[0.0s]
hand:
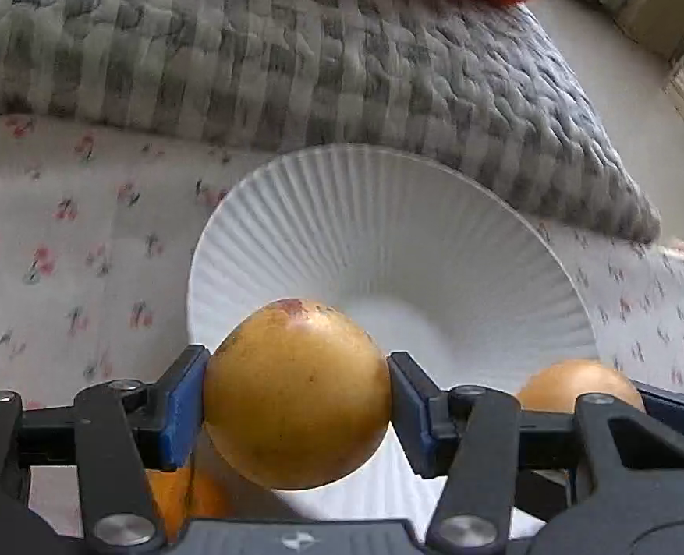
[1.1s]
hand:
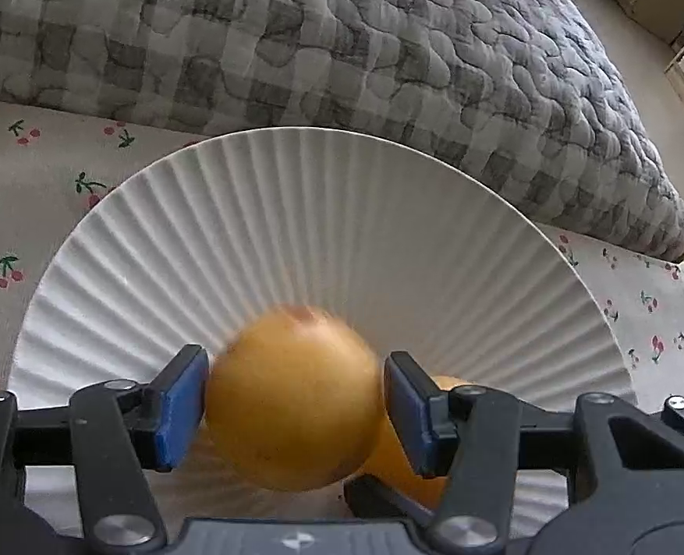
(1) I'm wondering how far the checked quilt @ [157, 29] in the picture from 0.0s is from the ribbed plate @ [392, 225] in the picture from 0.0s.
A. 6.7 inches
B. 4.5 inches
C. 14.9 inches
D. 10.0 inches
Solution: A
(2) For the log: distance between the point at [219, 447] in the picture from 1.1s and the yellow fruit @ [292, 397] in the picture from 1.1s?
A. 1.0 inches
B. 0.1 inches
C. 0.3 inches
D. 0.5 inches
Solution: A
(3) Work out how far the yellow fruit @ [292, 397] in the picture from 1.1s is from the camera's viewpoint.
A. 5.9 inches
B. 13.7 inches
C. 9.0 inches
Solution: A
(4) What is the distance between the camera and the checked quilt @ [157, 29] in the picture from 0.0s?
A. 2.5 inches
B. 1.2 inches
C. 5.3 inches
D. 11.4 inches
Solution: D
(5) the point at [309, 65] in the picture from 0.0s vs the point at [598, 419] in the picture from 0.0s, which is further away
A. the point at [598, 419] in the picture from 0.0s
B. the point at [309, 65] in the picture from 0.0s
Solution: B
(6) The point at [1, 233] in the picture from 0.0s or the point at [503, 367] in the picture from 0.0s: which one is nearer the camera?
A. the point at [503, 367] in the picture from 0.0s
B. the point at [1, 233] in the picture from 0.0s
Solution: B
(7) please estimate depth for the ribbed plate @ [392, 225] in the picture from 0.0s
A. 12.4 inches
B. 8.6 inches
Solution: A
